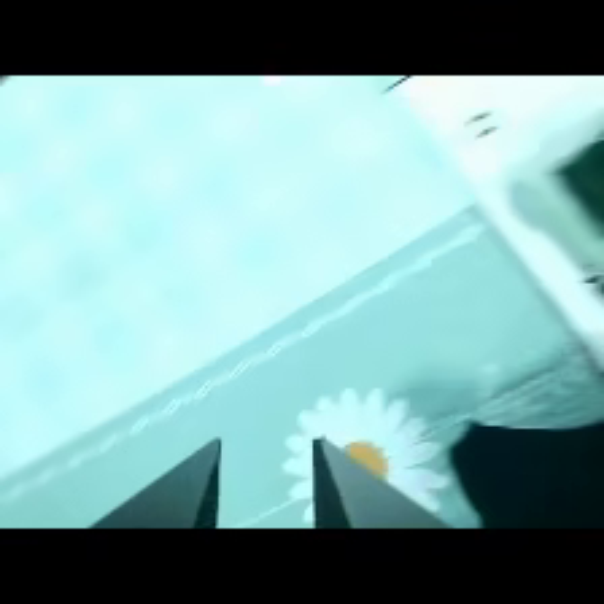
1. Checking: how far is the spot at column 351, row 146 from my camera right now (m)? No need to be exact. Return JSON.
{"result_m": 0.52}
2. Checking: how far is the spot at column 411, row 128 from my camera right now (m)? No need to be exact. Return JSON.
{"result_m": 0.50}
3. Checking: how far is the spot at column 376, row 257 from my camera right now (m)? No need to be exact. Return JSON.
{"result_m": 0.49}
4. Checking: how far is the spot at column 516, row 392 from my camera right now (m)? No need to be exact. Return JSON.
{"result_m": 0.45}
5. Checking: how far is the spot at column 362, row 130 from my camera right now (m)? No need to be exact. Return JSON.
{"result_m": 0.52}
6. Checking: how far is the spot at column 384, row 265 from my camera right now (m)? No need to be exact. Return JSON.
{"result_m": 0.49}
